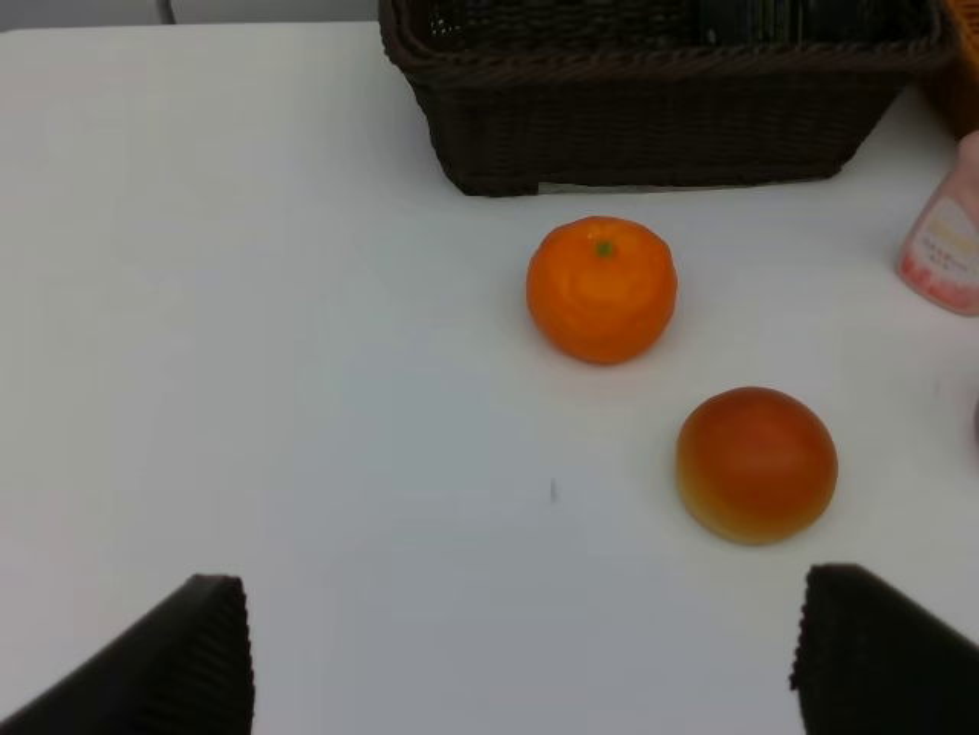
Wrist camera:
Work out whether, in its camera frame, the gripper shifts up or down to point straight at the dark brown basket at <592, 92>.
up
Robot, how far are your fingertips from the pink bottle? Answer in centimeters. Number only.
38.6
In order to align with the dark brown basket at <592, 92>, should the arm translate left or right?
right
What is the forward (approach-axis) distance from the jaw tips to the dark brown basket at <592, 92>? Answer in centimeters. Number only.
35.6
